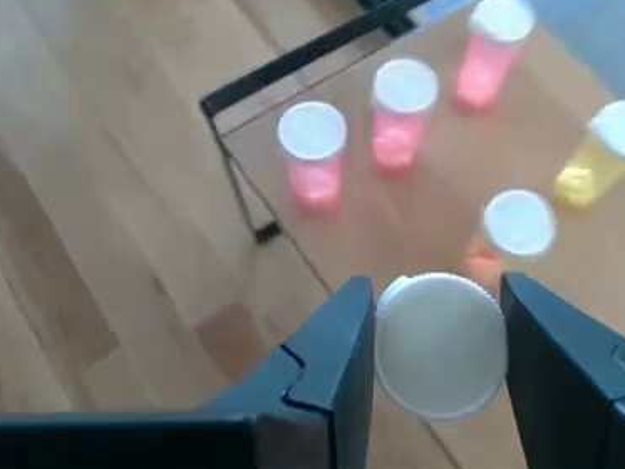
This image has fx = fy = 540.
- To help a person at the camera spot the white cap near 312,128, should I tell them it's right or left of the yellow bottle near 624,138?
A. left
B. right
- A
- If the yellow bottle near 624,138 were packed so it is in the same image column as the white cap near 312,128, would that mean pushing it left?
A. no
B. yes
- B
